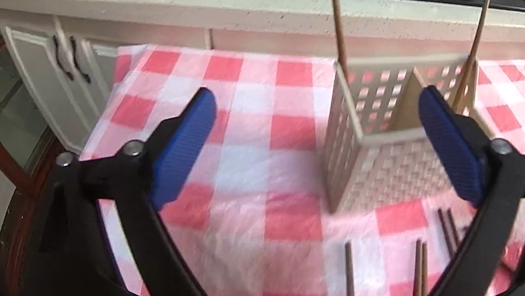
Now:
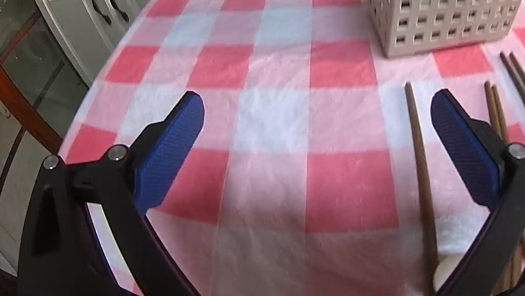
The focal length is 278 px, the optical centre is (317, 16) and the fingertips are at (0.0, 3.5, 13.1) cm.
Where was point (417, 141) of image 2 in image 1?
[350, 291]
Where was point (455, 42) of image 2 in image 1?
[397, 203]
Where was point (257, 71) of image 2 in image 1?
[218, 216]
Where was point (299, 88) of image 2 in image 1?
[255, 238]
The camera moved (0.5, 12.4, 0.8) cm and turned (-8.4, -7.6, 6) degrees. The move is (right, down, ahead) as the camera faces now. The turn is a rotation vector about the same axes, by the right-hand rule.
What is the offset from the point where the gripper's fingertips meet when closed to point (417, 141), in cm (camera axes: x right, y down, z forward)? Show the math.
In image 1: (350, 291)
Lens distortion: too large to triangulate
Depth by eye ~ 17.4 cm
Right of the camera ~ 7.1 cm
Down from the camera ~ 8.8 cm
From the fingertips = (right, down, depth) - fingertips = (7.1, 8.8, 17.4) - (0.0, 3.5, 13.1) = (7.1, 5.3, 4.3) cm
Would the fingertips close on that exact spot? no
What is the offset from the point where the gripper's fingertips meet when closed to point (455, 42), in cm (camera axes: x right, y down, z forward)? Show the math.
In image 1: (397, 203)
Lens distortion: too large to triangulate
Depth by eye ~ 23.8 cm
Right of the camera ~ 12.9 cm
Down from the camera ~ 2.4 cm
From the fingertips = (right, down, depth) - fingertips = (12.9, 2.4, 23.8) - (0.0, 3.5, 13.1) = (12.9, -1.1, 10.7) cm
Would the fingertips close on that exact spot? no
